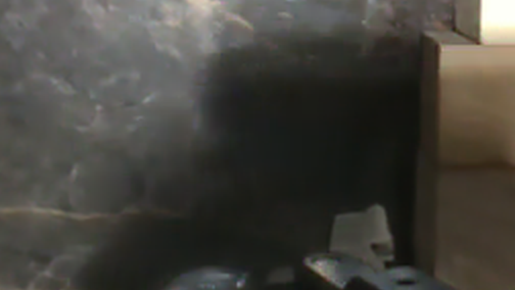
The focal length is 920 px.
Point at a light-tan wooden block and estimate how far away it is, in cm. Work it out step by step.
Location: (489, 82)
Endpoints: (489, 47), (489, 164)
Span in the image = 164 - 47 = 117 px
Physical span ≈ 2.8 cm
Distance from the camera = focal length * physical span / span in the image = 920 * 2.8 / 117 = 22.0 cm
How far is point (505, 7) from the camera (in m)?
0.217
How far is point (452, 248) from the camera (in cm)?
22.3
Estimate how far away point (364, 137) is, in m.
0.249
